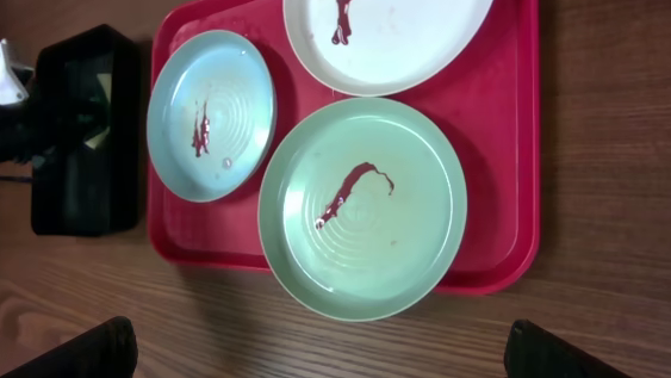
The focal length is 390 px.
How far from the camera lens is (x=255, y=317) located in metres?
0.394

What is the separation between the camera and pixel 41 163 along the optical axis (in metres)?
0.455

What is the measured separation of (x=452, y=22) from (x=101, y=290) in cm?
53.0

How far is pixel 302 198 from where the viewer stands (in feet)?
1.184

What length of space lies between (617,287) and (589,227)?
43 millimetres

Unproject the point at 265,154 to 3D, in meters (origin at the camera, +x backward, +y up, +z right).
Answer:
(-0.378, 0.034, -0.069)

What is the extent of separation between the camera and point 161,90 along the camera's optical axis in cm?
44.7

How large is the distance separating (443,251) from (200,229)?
0.271 m

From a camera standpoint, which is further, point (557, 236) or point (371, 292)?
point (371, 292)

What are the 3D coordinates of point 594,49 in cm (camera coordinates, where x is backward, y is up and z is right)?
(-27.8, 9.8, 18.1)

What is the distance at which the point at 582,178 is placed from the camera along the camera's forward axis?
0.908ft

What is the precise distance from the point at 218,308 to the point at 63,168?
347mm

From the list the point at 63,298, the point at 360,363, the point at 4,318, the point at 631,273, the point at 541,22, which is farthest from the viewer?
the point at 4,318

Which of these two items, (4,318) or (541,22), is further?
(4,318)

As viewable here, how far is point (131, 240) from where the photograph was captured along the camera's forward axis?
485mm

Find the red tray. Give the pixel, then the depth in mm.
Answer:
(503, 237), 295 mm

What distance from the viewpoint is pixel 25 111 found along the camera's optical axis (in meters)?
0.402

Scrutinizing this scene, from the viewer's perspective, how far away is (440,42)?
31.4cm

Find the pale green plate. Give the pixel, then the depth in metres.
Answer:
[362,206], 0.334 metres
